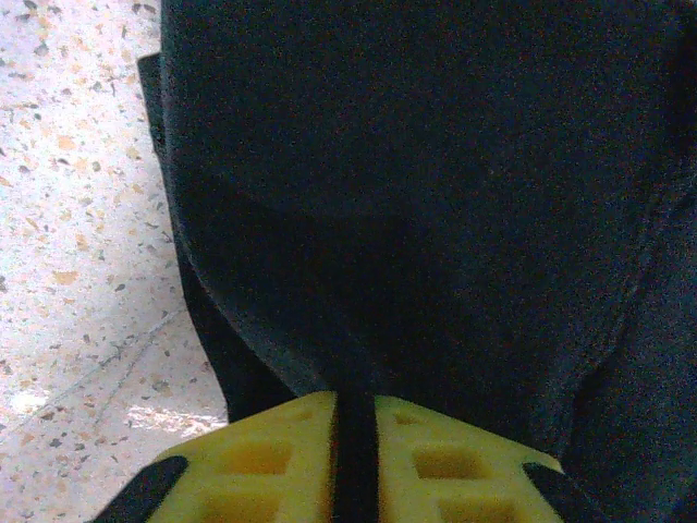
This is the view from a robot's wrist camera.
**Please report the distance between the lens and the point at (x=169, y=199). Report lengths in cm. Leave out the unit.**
11.7

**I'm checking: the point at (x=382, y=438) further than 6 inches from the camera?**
no

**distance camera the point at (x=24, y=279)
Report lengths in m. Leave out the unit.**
0.109

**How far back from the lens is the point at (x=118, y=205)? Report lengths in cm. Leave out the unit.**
11.4

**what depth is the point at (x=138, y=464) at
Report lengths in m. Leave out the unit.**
0.125

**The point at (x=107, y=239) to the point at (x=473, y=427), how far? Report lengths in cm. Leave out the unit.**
10.2

